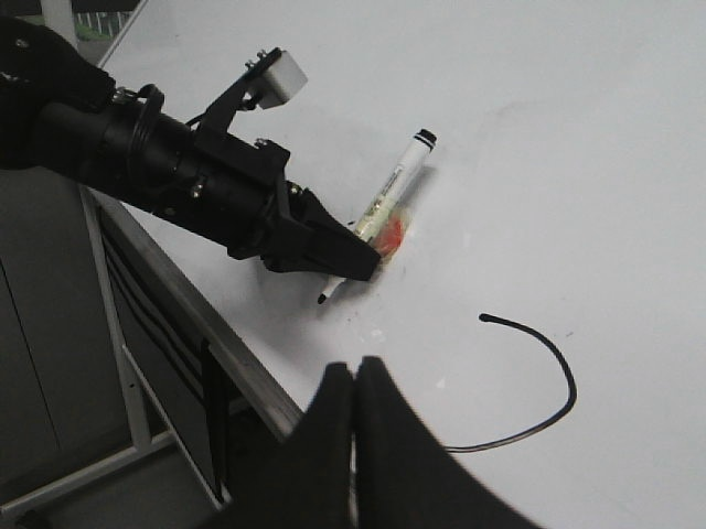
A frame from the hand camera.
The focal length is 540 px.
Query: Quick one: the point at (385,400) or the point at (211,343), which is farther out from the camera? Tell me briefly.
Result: Farther: the point at (211,343)
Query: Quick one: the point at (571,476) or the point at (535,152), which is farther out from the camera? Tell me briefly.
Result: Farther: the point at (535,152)
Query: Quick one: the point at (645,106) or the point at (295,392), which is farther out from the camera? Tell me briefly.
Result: Farther: the point at (295,392)
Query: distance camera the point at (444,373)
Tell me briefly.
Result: The depth is 32.4 centimeters.
